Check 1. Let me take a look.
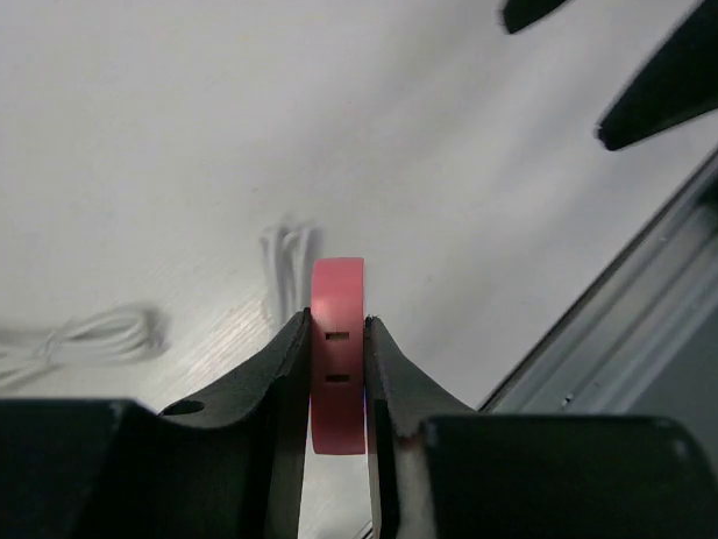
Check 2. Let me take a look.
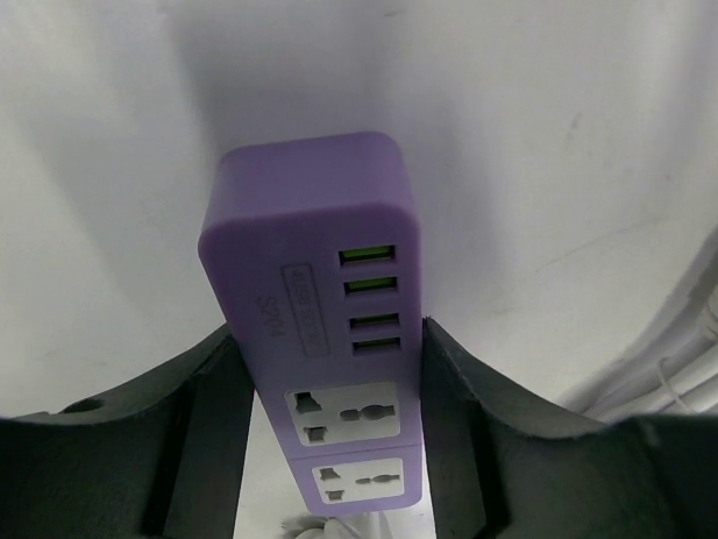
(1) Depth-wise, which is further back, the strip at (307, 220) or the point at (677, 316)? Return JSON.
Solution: {"estimate": "point at (677, 316)"}
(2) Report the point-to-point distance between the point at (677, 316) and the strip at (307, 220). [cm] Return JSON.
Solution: {"estimate_cm": 15.1}
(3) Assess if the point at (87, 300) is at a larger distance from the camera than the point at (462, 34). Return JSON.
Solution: {"estimate": true}
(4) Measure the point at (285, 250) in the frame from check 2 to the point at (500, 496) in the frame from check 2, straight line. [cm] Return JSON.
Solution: {"estimate_cm": 5.9}
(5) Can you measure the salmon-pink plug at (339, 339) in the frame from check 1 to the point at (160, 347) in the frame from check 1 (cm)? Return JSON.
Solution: {"estimate_cm": 33.1}
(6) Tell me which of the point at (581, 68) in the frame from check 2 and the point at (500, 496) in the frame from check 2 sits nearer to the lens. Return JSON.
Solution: {"estimate": "point at (500, 496) in the frame from check 2"}
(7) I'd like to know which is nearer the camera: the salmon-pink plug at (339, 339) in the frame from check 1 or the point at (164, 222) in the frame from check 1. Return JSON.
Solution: {"estimate": "salmon-pink plug at (339, 339) in the frame from check 1"}
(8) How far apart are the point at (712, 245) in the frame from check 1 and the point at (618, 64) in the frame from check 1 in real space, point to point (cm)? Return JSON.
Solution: {"estimate_cm": 20.1}
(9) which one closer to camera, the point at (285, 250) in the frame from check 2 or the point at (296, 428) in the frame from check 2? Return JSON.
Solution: {"estimate": "point at (285, 250) in the frame from check 2"}
